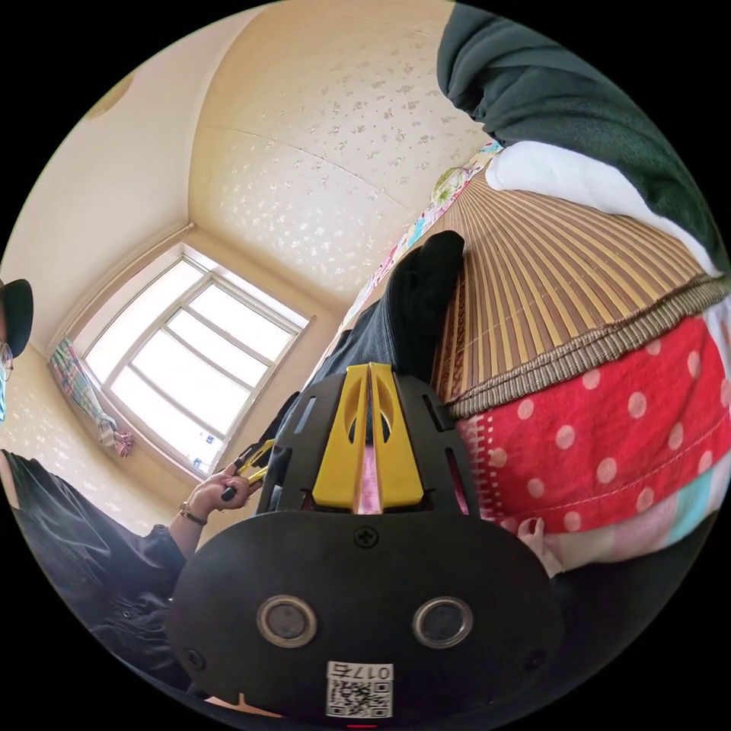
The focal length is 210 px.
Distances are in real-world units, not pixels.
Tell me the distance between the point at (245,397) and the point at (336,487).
approx. 199.4 cm

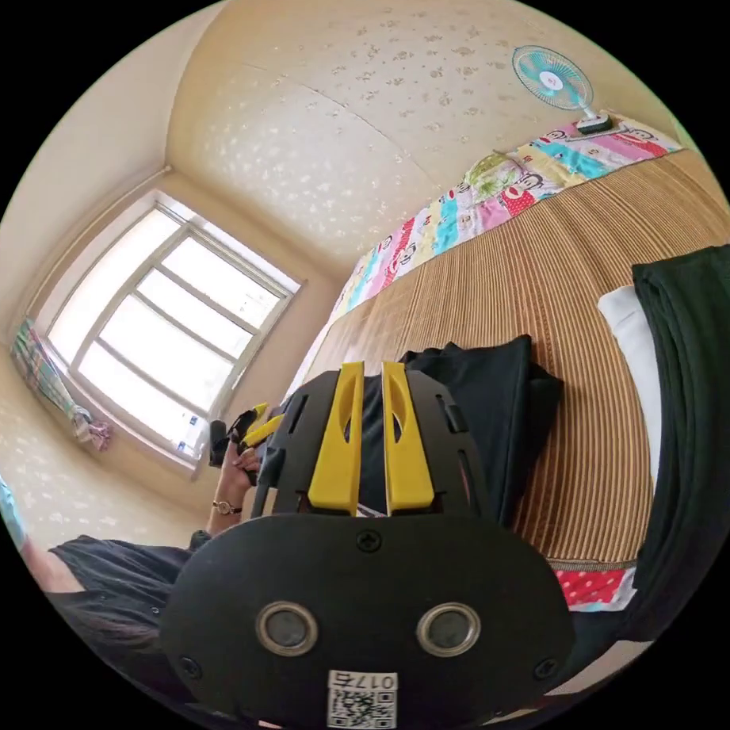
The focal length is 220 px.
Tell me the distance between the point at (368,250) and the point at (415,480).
approx. 192.8 cm

